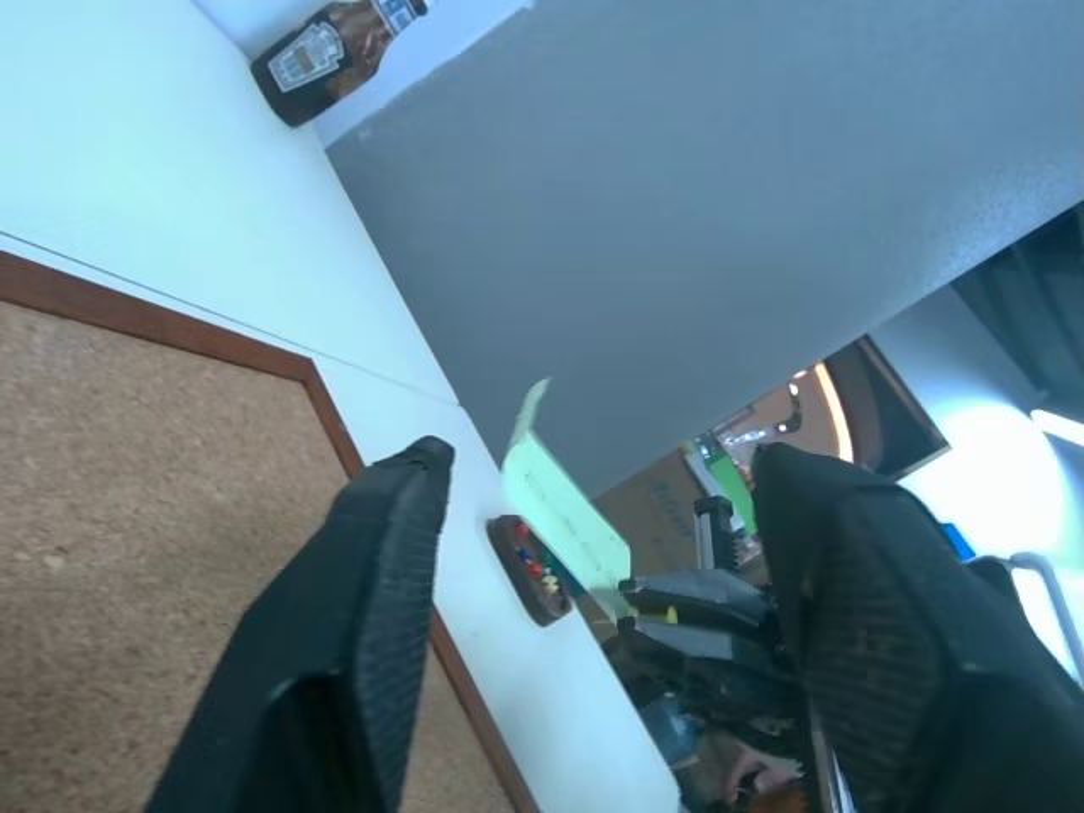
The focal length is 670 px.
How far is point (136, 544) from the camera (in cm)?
17.6
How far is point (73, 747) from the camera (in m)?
0.135
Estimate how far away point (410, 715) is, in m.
0.077
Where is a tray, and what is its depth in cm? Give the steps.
Pixel: (529, 578)
Edges: (504, 516), (558, 618)
Span in pixels = √((558 - 504)² + (618 - 516)²) = 115 px
Physical span ≈ 8.9 cm
Depth = focal length · physical span / span in pixels = 670 · 8.9 / 115 = 51.9 cm
